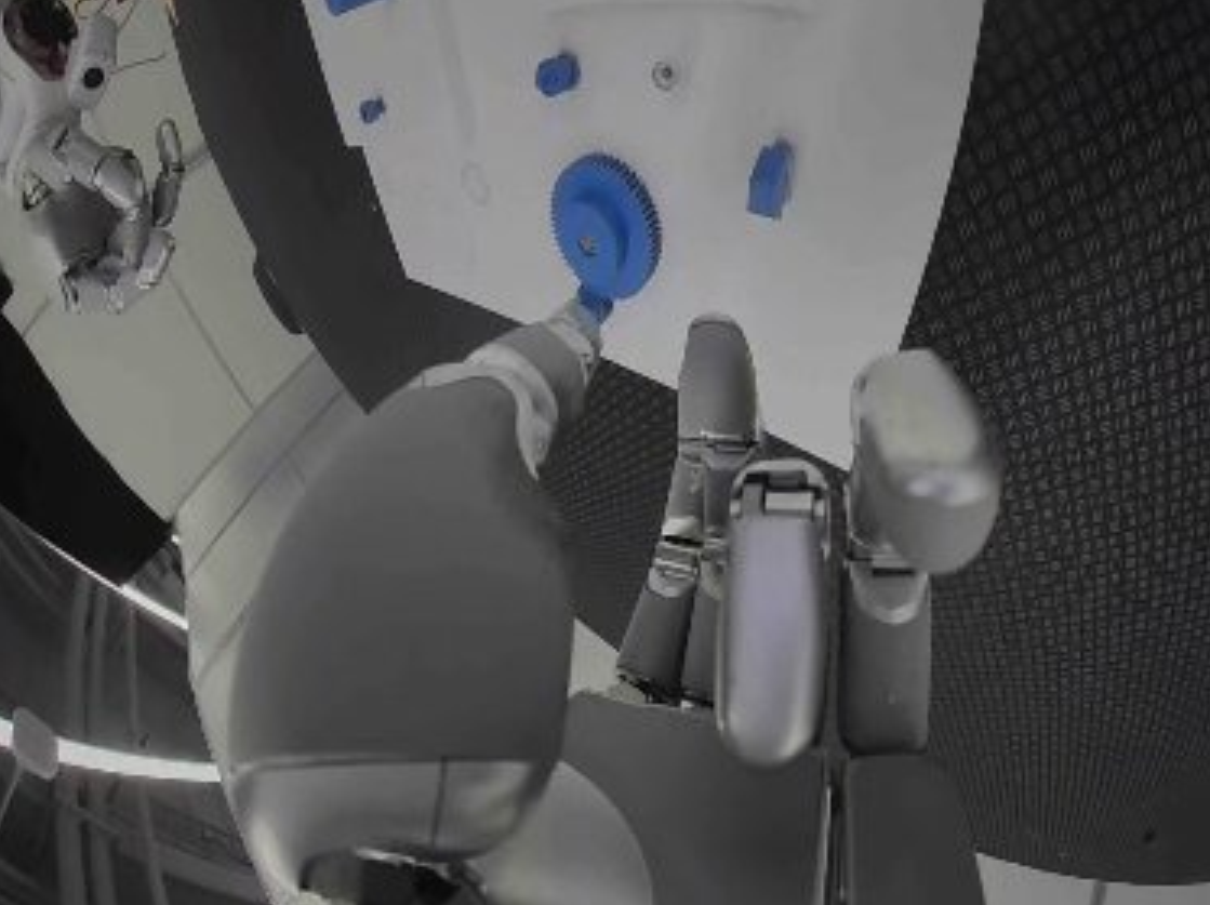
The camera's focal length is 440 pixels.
A grasp on the blue gear located at x=605, y=215 requires a jaw opening of about 48 millimeters.
From where the picture was taken, the blue gear located at x=605, y=215 is about 185 millimeters away.
